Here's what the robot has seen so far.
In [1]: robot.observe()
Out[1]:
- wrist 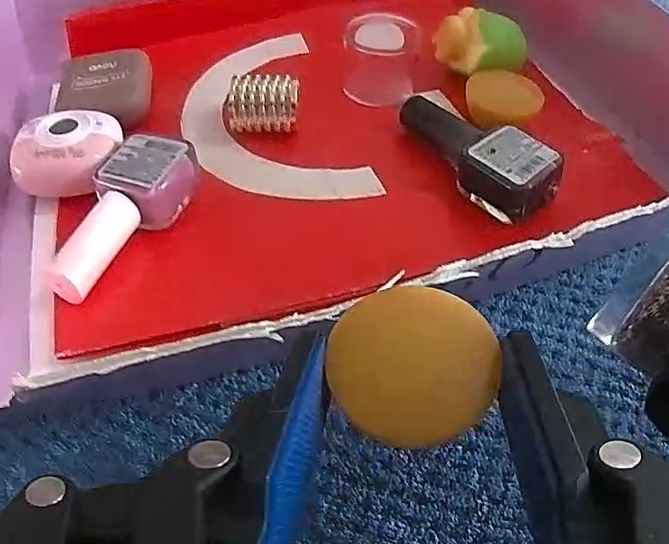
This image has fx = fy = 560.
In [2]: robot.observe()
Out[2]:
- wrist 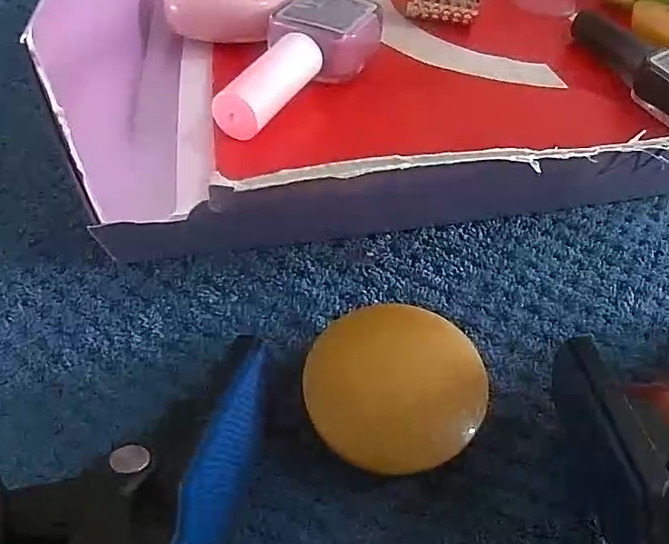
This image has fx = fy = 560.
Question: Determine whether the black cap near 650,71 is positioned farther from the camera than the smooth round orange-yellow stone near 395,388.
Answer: yes

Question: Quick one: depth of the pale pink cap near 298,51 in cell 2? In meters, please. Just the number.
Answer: 0.171

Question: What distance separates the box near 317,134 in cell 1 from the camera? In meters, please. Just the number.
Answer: 0.250

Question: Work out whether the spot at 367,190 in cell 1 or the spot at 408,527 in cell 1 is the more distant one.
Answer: spot at 367,190 in cell 1

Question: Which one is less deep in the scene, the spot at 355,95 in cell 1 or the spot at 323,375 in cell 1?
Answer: spot at 323,375 in cell 1

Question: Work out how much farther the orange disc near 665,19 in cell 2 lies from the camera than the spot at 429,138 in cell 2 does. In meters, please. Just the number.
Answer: 0.031

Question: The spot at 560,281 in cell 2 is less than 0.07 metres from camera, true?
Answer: no

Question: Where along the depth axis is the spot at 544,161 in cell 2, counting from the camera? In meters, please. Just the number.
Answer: 0.125

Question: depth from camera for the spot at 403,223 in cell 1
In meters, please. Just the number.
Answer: 0.214

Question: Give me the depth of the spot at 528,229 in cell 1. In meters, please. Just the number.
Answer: 0.211

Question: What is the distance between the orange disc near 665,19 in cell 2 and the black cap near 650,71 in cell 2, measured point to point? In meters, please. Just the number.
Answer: 0.054

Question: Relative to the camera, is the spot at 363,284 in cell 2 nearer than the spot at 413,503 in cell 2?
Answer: no

